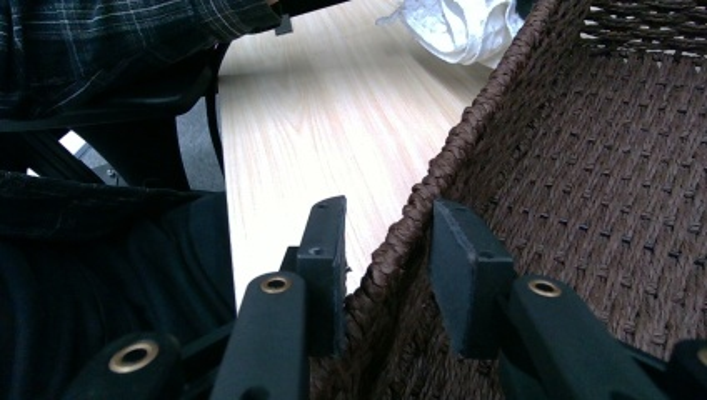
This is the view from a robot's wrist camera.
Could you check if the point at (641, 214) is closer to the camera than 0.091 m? No
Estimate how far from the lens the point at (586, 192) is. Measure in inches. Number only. 8
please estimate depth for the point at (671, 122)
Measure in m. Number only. 0.23
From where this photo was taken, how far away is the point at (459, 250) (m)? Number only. 0.08
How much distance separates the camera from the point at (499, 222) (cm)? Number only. 21
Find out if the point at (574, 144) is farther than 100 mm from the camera Yes
